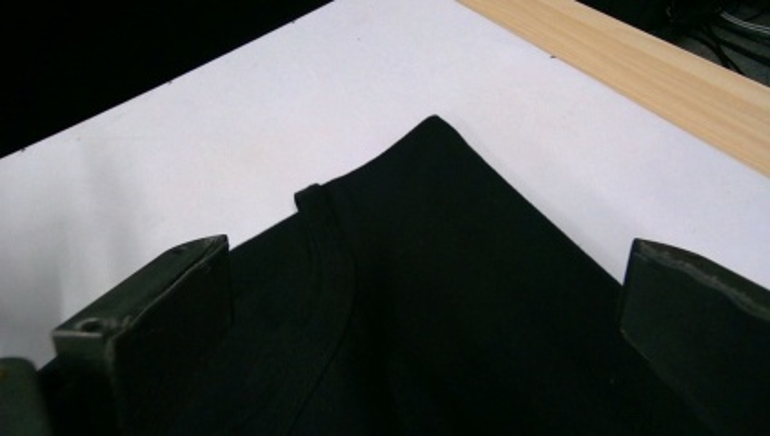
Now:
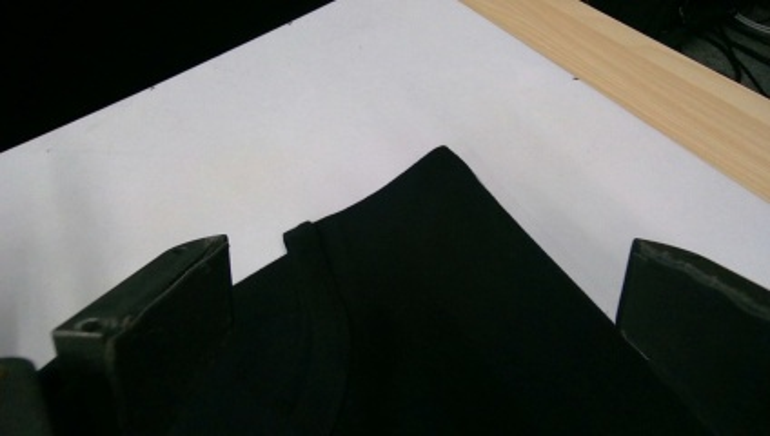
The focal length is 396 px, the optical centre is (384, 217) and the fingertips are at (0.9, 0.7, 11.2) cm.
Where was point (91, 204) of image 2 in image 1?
[119, 182]
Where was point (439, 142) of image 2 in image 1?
[431, 112]
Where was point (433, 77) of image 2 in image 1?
[424, 60]
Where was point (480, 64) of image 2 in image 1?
[467, 48]
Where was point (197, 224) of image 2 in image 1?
[215, 194]
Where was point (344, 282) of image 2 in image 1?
[349, 232]
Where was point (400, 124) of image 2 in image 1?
[396, 101]
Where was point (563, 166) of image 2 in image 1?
[543, 130]
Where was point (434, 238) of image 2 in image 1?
[429, 193]
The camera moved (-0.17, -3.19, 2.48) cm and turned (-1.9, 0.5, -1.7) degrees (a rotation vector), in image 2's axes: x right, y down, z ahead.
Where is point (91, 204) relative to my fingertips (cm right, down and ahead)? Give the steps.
Match in image 1: (119, 182)
Lens distortion: small
Corrected for the turn = (119, 182) rotated by (1.9, -0.5, 1.7) degrees = (114, 160)
Shift in y = 160 - 204 = -44 px
Pixels from centre = 160 - 217 = -57 px
Depth = (focal length * move down - pixels from centre * move ahead) / shift = (396 * (-3.19) - (-57) * 2.48) / (-44) = (-1263.24 - (-141.36)) / (-44) = -1121.88 / (-44) = 25.5 cm
Right of the camera ≈ -19.1 cm
Down from the camera ≈ -0.9 cm
Offset = (right, down, depth) - fingertips = (-19.1, -0.9, 25.5) - (0.9, 0.7, 11.2) = (-20.0, -1.6, 14.3) cm
Would closing now pinch that exact spot? no
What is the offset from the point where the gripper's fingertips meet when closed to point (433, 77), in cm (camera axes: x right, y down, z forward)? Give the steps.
Match in image 1: (424, 60)
Lens distortion: small
Corrected for the turn = (424, 60) rotated by (1.9, -0.5, 1.7) degrees = (426, 46)
Shift in y = 46 - 77 = -31 px
Pixels from centre = 46 - 217 = -171 px
Depth = (focal length * move down - pixels from centre * move ahead) / shift = (396 * (-3.19) - (-171) * 2.48) / (-31) = (-1263.24 - (-424.08)) / (-31) = -839.16 / (-31) = 27.1 cm
Right of the camera = (x - centre x) * depth / focal length = (433 - 384) * 27.1 / 396 = 3.4 cm
Down from the camera = (y - centre y) * depth / focal length = (77 - 217) * 27.1 / 396 = -9.6 cm
Offset = (right, down, depth) - fingertips = (3.4, -9.6, 27.1) - (0.9, 0.7, 11.2) = (2.5, -10.3, 15.9) cm
Would closing now pinch that exact spot? no
